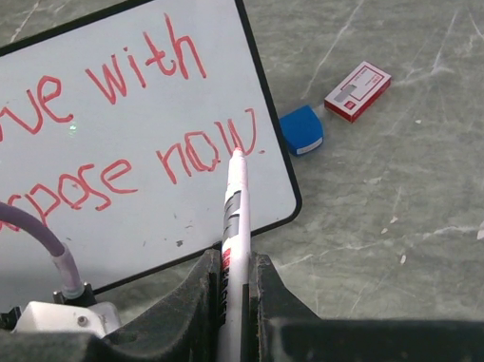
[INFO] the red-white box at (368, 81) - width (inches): 1.6
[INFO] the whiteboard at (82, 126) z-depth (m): 0.310
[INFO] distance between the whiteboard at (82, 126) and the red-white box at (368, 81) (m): 0.295
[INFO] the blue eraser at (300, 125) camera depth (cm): 42.5
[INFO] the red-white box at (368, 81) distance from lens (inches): 17.5
